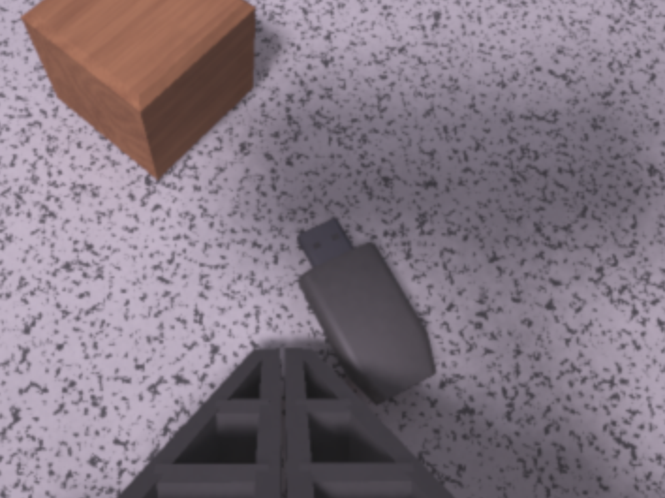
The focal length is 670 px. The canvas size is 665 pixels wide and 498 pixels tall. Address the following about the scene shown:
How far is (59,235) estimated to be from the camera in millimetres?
116

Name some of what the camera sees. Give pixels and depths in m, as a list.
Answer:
- plug (363, 314): 0.112 m
- cube (145, 49): 0.100 m

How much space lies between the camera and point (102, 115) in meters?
0.11

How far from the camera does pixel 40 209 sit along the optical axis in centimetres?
11.7

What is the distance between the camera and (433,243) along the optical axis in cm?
12.5

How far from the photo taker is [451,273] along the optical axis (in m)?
0.12

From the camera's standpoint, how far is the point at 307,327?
11.6cm

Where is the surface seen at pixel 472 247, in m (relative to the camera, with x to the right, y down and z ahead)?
(0.025, -0.001, 0.125)

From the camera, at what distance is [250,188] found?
0.12 metres

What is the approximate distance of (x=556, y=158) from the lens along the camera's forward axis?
134 millimetres

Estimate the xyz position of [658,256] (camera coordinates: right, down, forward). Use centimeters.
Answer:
(5.9, 0.1, 12.9)
